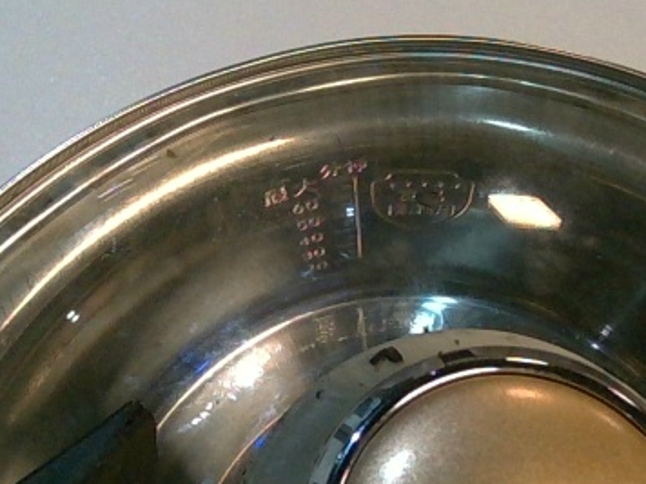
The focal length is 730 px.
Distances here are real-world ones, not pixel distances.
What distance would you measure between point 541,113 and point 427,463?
0.397ft

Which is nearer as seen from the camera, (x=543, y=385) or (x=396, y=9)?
(x=543, y=385)

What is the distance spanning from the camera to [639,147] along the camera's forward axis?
169mm

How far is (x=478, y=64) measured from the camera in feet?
0.575

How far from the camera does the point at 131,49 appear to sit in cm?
38.1

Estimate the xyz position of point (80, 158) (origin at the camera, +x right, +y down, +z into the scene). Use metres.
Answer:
(-0.051, -0.018, 0.160)

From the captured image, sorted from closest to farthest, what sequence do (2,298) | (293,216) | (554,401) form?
(554,401) → (2,298) → (293,216)

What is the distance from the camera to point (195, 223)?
17.4 cm

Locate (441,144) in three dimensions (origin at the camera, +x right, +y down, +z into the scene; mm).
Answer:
(30, -24, 180)

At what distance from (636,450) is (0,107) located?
0.359 metres

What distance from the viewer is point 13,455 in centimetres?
15.9

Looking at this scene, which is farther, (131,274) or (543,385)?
(131,274)

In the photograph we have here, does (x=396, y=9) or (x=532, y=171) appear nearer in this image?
(x=532, y=171)

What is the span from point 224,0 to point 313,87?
0.800 feet

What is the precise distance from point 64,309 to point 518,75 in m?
0.118

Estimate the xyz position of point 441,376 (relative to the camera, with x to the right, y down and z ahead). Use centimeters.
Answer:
(1.3, 1.5, 8.0)

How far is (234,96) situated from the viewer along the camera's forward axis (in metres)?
0.171

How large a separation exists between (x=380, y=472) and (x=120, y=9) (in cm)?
37.0

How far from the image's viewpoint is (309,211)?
0.185 m

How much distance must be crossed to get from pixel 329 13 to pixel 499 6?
90mm

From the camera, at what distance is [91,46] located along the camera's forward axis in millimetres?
384

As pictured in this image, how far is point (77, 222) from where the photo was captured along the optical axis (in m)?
0.160

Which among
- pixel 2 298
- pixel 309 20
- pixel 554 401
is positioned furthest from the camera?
pixel 309 20
